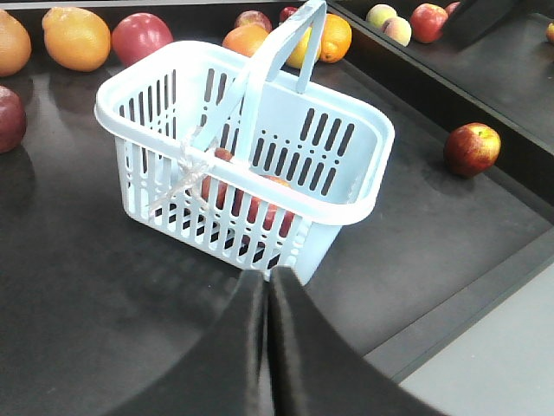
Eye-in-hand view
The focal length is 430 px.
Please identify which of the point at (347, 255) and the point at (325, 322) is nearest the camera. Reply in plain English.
In this photo, of the point at (347, 255) and the point at (325, 322), the one closer to the camera is the point at (325, 322).
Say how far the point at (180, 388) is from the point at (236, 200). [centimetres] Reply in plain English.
The segment joining the point at (180, 388) and the point at (236, 200) has a length of 34.8 cm.
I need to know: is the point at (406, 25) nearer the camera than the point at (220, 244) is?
No.
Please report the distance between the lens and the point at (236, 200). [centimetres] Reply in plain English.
The distance from the camera to the point at (236, 200) comes out to 41.0 cm.
